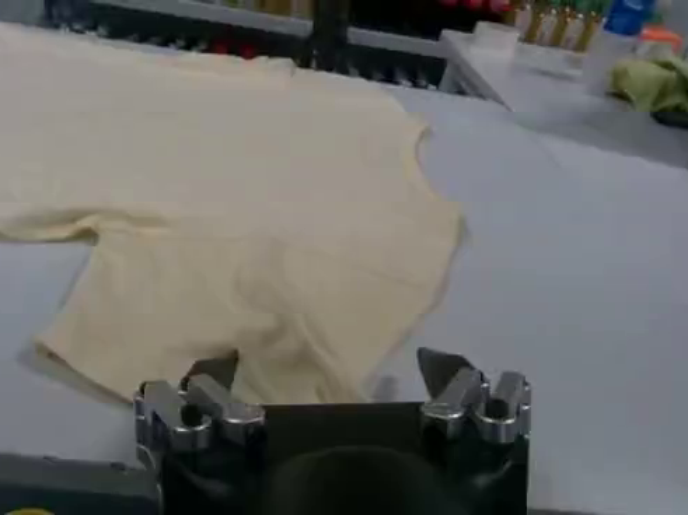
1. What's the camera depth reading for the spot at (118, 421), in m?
0.186m
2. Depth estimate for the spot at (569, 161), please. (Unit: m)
0.544m
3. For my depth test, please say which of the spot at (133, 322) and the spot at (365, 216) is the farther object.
the spot at (365, 216)
